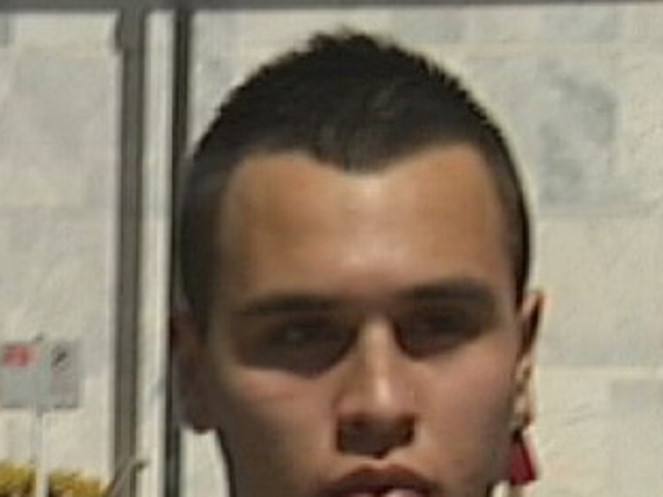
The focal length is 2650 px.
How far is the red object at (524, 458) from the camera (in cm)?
1764.1
